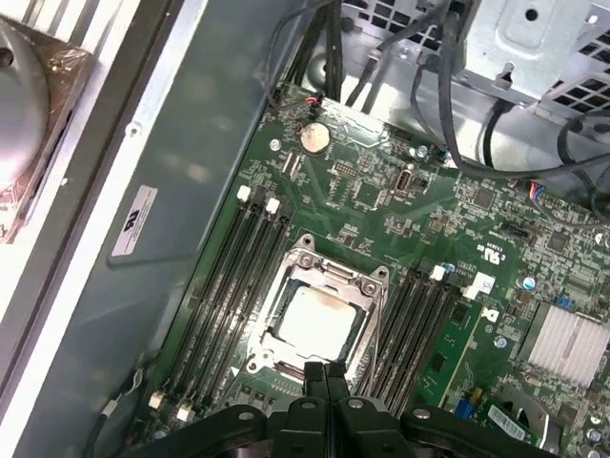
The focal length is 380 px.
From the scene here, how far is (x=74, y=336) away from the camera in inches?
5.58

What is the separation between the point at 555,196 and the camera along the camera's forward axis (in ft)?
0.842

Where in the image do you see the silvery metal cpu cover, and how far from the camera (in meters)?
(338, 266), 0.254 meters

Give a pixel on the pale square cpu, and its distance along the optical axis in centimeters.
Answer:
(315, 320), 25.0 centimeters

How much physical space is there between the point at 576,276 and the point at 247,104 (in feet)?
0.807

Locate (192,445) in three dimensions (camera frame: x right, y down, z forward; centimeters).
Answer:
(-2.7, 5.2, 9.2)

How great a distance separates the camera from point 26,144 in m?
0.271

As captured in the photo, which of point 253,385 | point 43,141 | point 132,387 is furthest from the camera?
point 43,141

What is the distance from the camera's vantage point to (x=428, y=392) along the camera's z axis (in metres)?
0.235

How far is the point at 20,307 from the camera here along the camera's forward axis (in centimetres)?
11.1

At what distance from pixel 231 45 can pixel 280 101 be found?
93 millimetres

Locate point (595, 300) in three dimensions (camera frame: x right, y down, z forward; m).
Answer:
(0.200, 0.046, 0.255)

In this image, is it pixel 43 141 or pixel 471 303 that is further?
pixel 43 141

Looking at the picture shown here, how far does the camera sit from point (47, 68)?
27.9 cm

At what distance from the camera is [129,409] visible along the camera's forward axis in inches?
9.80

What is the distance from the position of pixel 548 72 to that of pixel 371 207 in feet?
0.402

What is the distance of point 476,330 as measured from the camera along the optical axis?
25.7 cm

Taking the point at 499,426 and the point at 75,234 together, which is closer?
the point at 75,234

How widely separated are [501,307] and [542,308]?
1.01 inches
